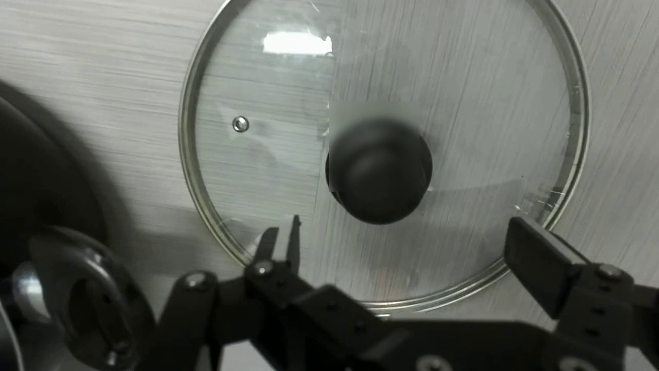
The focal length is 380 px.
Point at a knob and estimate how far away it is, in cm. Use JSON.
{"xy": [379, 172], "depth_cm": 20.6}
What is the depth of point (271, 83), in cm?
23.4
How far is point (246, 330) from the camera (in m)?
0.11
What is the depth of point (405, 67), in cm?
22.7
